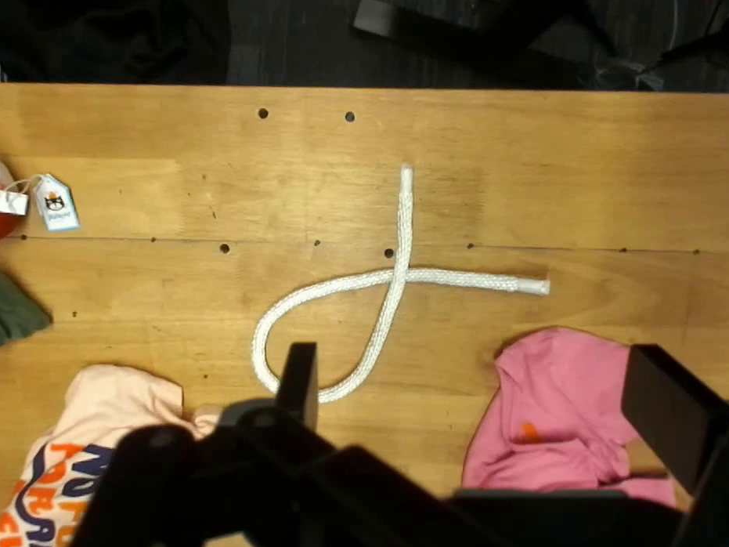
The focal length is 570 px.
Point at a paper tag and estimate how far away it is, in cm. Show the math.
Pixel: (54, 203)
Endpoints: (45, 174), (63, 230)
Span in the image = √((63 - 45)² + (230 - 174)²) = 59 px
Actual span ≈ 5.5 cm
Depth = focal length × actual span / span in the image = 570 × 5.5 / 59 = 53.1 cm
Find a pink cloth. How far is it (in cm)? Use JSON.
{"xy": [555, 432], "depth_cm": 58.3}
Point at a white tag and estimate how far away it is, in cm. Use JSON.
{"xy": [9, 201], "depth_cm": 50.9}
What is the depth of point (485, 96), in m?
0.528
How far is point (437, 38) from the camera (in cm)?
133.3
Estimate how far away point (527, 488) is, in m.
0.584
